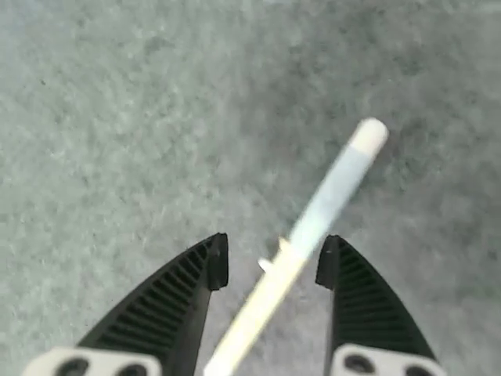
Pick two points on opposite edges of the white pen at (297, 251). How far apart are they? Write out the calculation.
Physical span ≈ 1.4 cm
Edge pixels: (281, 241), (308, 258)
Span in the image = sqrt((308 - 281)^2 + (258 - 241)^2) = 32 px
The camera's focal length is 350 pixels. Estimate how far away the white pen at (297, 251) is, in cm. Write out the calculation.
Depth = focal length * physical span / span in the image = 350 * 1.4 / 32 = 15.3 cm
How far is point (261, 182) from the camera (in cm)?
16.4
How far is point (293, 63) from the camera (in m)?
0.158
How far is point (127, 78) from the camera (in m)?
0.180
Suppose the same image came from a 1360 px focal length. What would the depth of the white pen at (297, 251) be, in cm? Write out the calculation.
Depth = focal length * physical span / span in the image = 1360 * 1.4 / 32 = 59.5 cm
